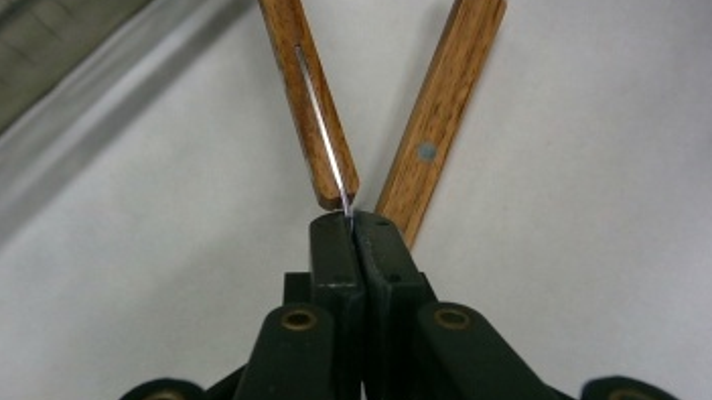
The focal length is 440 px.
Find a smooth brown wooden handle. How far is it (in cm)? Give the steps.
Pixel: (477, 9)
Edges: (416, 104), (459, 121)
Span in pixels = √((459 − 416)² + (121 − 104)²) = 46 px
Physical span ≈ 1.4 cm
Depth = focal length × physical span ÷ span in pixels = 440 × 1.4 ÷ 46 = 13.4 cm
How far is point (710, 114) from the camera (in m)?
0.152
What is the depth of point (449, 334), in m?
0.067
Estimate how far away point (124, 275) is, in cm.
12.3
